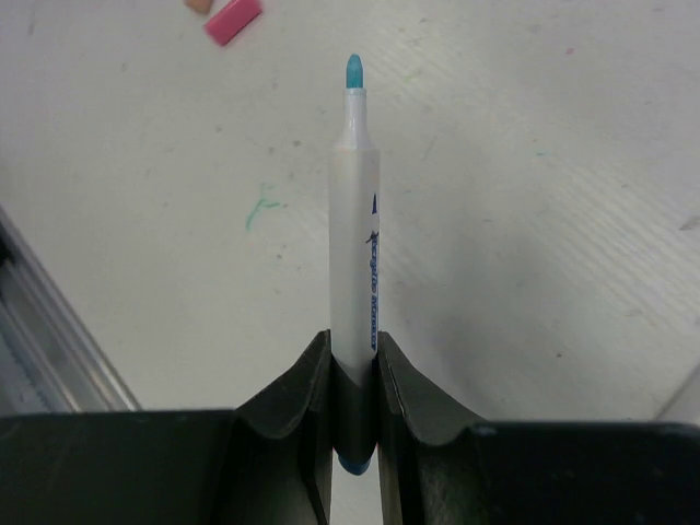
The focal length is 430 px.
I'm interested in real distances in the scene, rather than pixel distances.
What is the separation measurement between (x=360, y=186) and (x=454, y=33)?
119 millimetres

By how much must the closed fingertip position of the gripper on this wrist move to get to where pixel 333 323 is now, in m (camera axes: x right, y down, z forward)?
(-0.006, -0.003, -0.032)

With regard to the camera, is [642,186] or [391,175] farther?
[391,175]

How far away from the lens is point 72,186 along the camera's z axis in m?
0.282

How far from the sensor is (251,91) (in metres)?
0.225

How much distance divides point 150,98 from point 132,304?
124mm

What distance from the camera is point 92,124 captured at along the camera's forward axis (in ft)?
0.893

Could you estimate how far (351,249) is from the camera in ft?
0.363

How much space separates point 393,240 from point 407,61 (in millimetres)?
81

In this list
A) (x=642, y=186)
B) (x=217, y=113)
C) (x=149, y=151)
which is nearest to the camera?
(x=642, y=186)

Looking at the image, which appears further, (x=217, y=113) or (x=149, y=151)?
(x=149, y=151)

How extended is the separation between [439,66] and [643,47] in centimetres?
7.7

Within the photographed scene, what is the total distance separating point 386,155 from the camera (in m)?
0.198

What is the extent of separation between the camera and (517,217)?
0.583 ft

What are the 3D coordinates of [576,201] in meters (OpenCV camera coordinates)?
(0.086, -0.027, 0.169)

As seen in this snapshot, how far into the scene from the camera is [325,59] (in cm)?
20.8

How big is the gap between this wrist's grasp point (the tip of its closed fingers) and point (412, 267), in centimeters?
5.6

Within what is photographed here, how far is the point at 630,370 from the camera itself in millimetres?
164

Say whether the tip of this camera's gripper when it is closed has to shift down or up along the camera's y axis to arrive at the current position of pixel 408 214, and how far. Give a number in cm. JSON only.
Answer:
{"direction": "up", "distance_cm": 4.3}

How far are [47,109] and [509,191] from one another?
0.305 m

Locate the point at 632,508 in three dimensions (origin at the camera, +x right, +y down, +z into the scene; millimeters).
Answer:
(19, 17, 30)

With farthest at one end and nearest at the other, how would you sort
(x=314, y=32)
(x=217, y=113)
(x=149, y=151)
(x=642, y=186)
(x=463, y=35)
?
(x=149, y=151), (x=217, y=113), (x=314, y=32), (x=463, y=35), (x=642, y=186)

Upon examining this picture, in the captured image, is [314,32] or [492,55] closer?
[492,55]

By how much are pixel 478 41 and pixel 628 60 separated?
58mm

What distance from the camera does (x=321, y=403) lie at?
8.5cm

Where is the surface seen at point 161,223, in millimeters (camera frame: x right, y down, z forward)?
(-117, -27, 253)

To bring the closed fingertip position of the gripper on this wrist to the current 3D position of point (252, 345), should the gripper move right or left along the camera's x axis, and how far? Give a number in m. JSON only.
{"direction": "left", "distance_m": 0.056}
